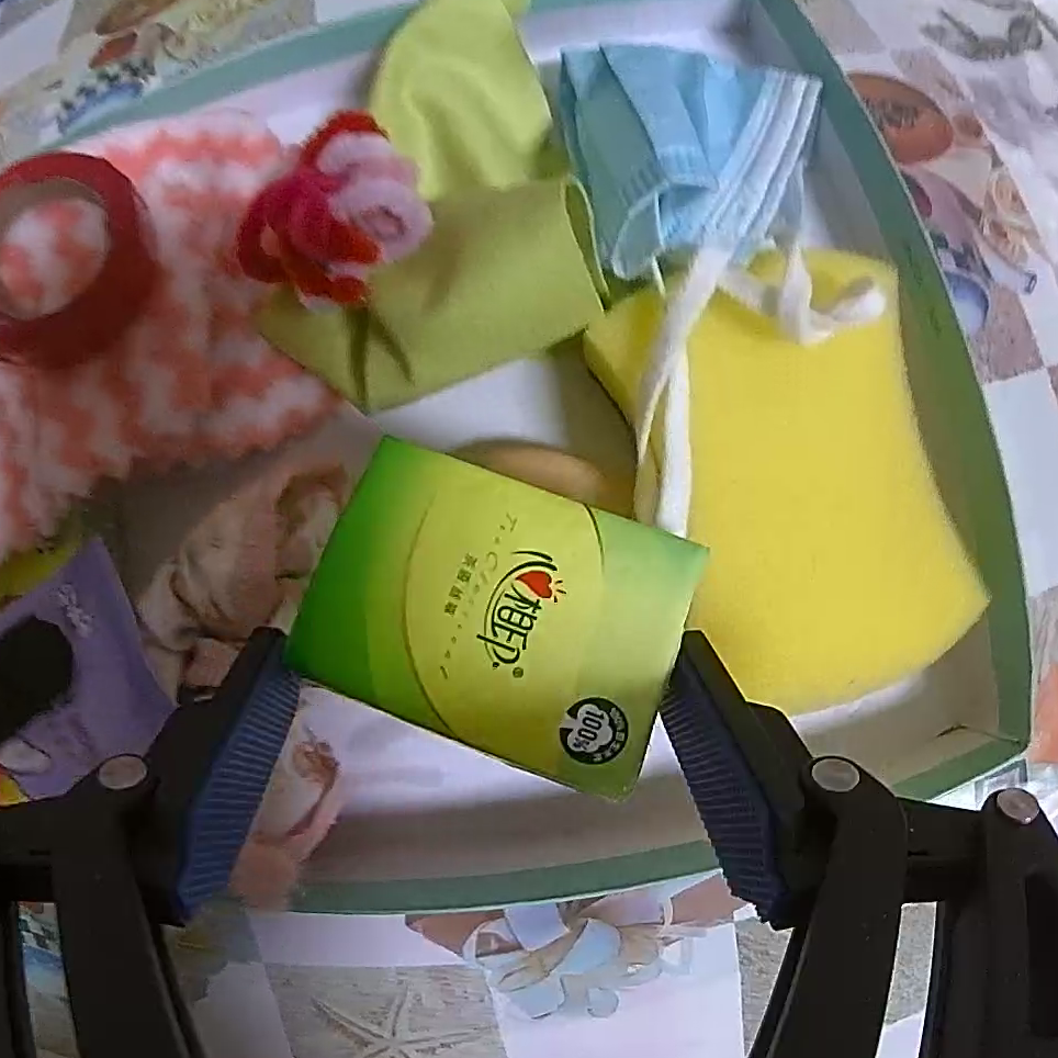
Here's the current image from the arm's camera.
**Question:** Is the green tissue pack at (515, 620) more than 10 cm in width?
**Answer:** nope

**Question:** What's the depth to the light blue cloth at (686, 150)? I need it in cm. Digits only.
**Answer:** 12.6

**Question:** Estimate the distance from the camera to the yellow-green cloth at (497, 283). I need it in cm. Digits only.
**Answer:** 12.2

